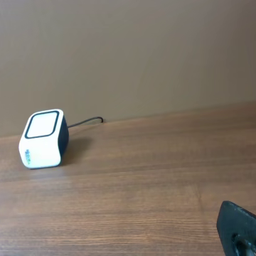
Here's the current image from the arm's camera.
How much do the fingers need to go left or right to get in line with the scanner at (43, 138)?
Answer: I'd say 13cm left.
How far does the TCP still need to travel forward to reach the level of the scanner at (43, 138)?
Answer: Estimated 36cm.
